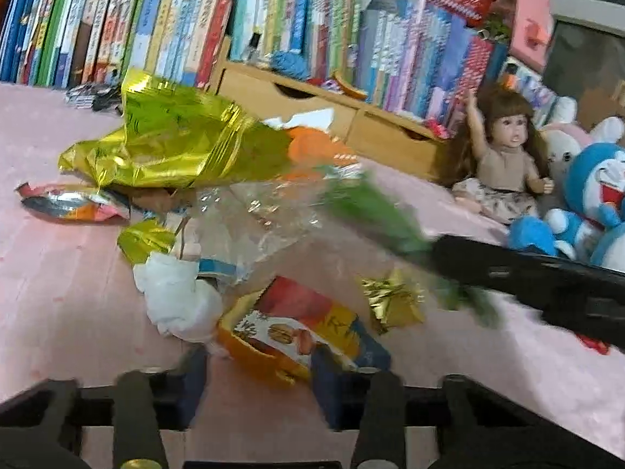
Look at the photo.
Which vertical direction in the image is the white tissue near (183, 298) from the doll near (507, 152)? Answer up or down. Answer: Down.
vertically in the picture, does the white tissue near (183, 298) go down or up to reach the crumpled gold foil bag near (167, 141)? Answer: Up.
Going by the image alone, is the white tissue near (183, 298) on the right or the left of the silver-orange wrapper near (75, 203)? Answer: Right.
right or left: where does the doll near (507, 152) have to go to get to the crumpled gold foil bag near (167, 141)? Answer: Left.
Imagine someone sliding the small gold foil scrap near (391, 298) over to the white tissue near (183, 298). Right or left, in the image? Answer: Left.
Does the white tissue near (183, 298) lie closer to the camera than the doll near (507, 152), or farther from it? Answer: Closer.
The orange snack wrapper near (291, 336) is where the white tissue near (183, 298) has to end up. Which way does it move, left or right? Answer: Right.
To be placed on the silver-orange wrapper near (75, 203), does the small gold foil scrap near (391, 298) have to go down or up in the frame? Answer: Up.
